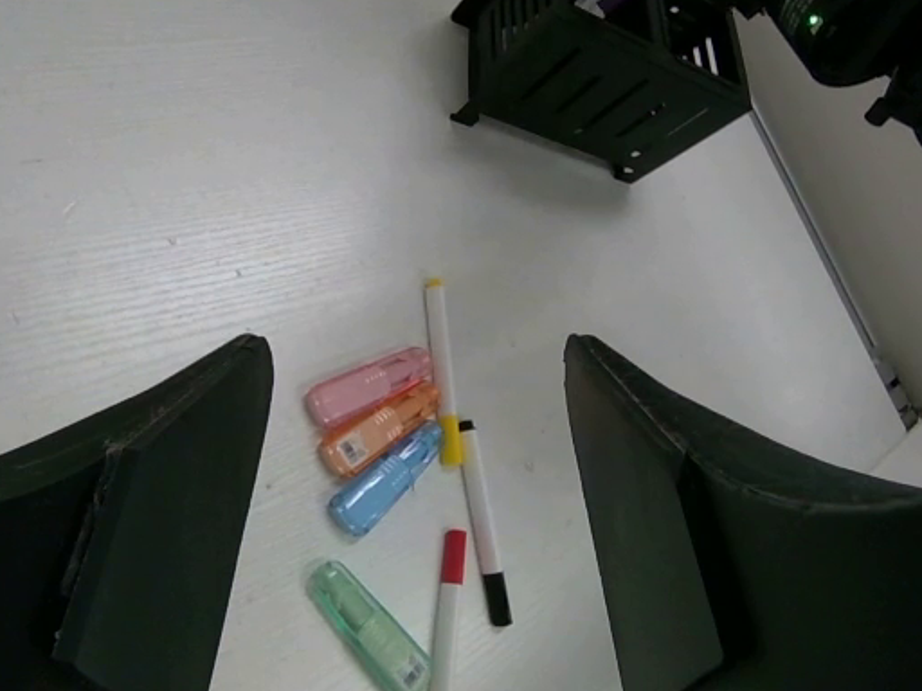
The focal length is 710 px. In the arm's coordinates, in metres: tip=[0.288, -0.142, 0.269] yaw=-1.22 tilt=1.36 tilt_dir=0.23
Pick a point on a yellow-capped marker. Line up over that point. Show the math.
Yellow-capped marker: pixel (434, 288)
Where the gripper would land: (178, 497)
Offset right in the picture ≈ 0.144 m
Offset up in the picture ≈ 0.143 m
Picture right, in the arm's axes = (cos(yaw), sin(yaw)) = (cos(-1.22), sin(-1.22)) = (0.344, -0.939)
Picture up, in the arm's axes = (-sin(yaw), cos(yaw)) = (0.939, 0.344)
Move = offset right × picture right + offset up × picture up = 0.144 × (0.344, -0.939) + 0.143 × (0.939, 0.344) = (0.184, -0.086) m
Target = tip + move = (0.288, -0.142) + (0.184, -0.086) = (0.472, -0.228) m
Length of the move = √(0.184² + (-0.086)²) = 0.203 m
Already lined up (within 0.02 m)? 0.203 ≥ 0.02, so no
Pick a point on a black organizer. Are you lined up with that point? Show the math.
Black organizer: pixel (627, 89)
Where the gripper would land: (178, 497)
Offset right in the picture ≈ 0.246 m
Offset up in the picture ≈ 0.284 m
Picture right, in the arm's axes = (cos(yaw), sin(yaw)) = (cos(-1.22), sin(-1.22)) = (0.344, -0.939)
Picture up, in the arm's axes = (-sin(yaw), cos(yaw)) = (0.939, 0.344)
Move = offset right × picture right + offset up × picture up = 0.246 × (0.344, -0.939) + 0.284 × (0.939, 0.344) = (0.351, -0.133) m
Target = tip + move = (0.288, -0.142) + (0.351, -0.133) = (0.639, -0.275) m
Length of the move = √(0.351² + (-0.133)²) = 0.375 m
Lined up (within 0.02 m)? 0.375 ≥ 0.02, so no
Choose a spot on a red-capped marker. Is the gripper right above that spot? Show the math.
Red-capped marker: pixel (443, 652)
Where the gripper would land: (178, 497)
Offset right in the picture ≈ 0.156 m
Offset up in the picture ≈ -0.075 m
Picture right, in the arm's axes = (cos(yaw), sin(yaw)) = (cos(-1.22), sin(-1.22)) = (0.344, -0.939)
Picture up, in the arm's axes = (-sin(yaw), cos(yaw)) = (0.939, 0.344)
Move = offset right × picture right + offset up × picture up = 0.156 × (0.344, -0.939) + (-0.075) × (0.939, 0.344) = (-0.017, -0.172) m
Target = tip + move = (0.288, -0.142) + (-0.017, -0.172) = (0.271, -0.314) m
Length of the move = √((-0.017)² + (-0.172)²) = 0.173 m
Lined up (within 0.02 m)? 0.173 ≥ 0.02, so no
